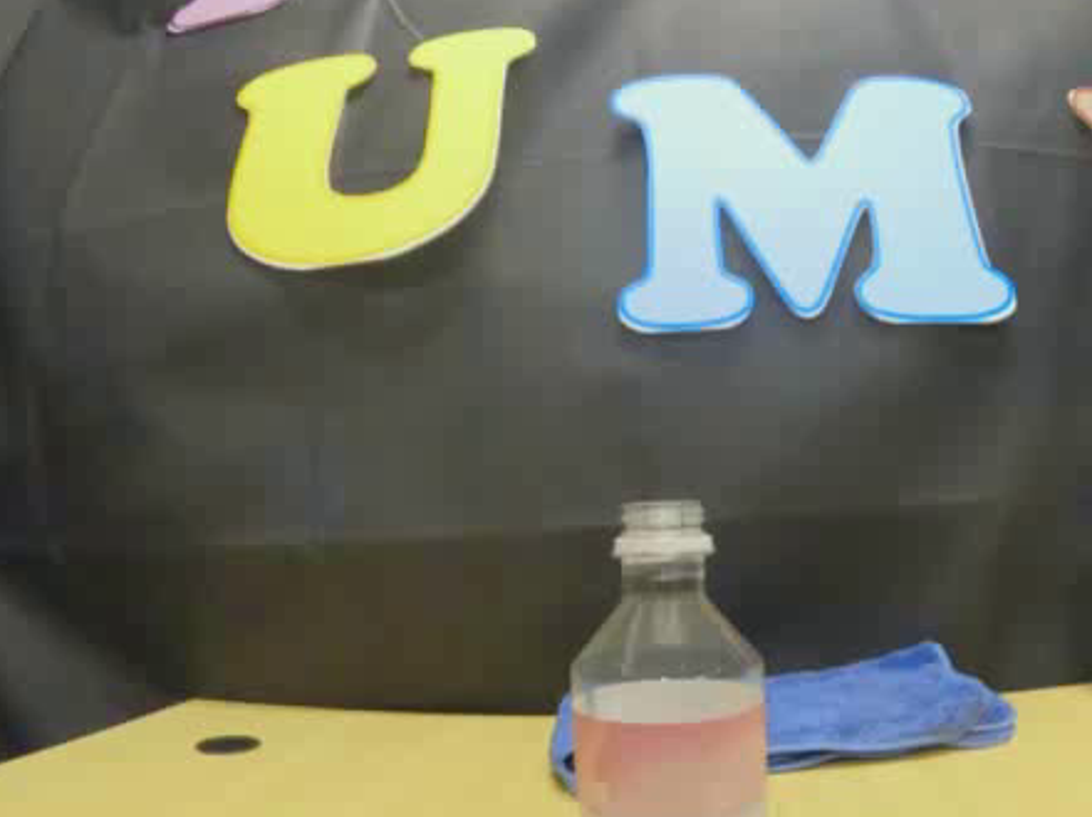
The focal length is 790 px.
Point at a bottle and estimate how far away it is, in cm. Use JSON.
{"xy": [667, 669], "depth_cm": 22.9}
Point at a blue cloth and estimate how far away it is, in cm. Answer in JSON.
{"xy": [887, 706], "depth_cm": 59.1}
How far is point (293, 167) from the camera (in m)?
0.714
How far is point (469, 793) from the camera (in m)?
0.508
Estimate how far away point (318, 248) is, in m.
0.711
